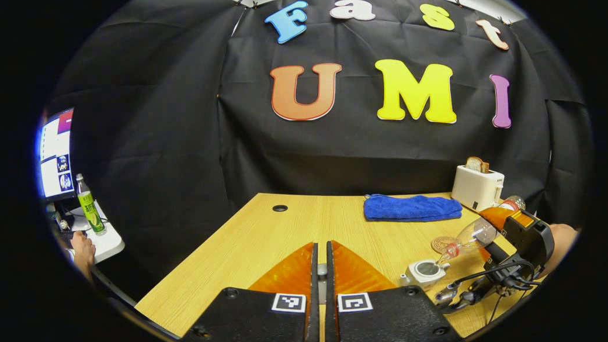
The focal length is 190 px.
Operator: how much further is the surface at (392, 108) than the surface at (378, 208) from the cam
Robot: roughly 8.1 centimetres
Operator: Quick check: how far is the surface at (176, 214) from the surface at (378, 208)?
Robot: roughly 76.7 centimetres
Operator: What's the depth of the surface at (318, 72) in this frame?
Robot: roughly 66.7 centimetres
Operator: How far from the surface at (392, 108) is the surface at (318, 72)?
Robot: roughly 35.0 centimetres
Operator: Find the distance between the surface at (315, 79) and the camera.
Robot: roughly 67.4 centimetres
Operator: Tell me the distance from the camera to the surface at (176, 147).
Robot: roughly 60.2 centimetres
